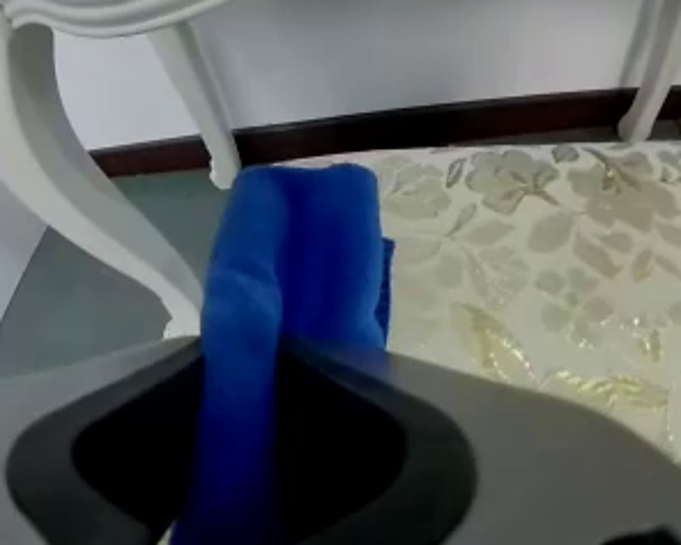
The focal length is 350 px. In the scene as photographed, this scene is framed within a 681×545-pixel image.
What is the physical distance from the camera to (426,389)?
0.09 m

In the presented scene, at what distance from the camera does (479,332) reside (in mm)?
126

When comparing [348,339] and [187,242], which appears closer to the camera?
[348,339]

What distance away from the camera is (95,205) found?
0.826 feet

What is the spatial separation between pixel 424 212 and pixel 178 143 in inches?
29.15

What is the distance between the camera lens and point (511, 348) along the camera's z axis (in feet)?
0.40

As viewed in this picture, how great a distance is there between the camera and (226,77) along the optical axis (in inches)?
22.52

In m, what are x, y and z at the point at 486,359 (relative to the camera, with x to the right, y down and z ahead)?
(0.048, 0.030, 0.122)

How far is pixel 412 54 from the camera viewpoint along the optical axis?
0.58 metres

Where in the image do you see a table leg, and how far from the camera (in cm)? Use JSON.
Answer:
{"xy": [51, 116], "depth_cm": 17.9}

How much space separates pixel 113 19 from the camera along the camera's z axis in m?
0.10

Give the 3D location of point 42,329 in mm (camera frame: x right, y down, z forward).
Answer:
(-609, 167, 593)

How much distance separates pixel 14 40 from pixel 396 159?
0.784ft

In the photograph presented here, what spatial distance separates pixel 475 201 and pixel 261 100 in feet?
2.00

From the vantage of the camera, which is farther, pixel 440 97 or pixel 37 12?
pixel 440 97

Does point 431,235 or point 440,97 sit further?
point 440,97

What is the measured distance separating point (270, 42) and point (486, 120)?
490mm

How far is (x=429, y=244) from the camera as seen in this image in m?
0.14
